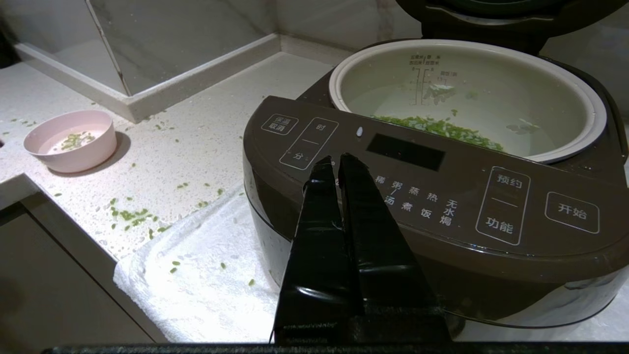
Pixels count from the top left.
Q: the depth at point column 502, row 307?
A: about 151 mm
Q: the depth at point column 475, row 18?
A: about 371 mm
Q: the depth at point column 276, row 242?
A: about 213 mm
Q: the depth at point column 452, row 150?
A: about 186 mm
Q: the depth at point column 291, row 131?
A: about 210 mm
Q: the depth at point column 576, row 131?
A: about 279 mm
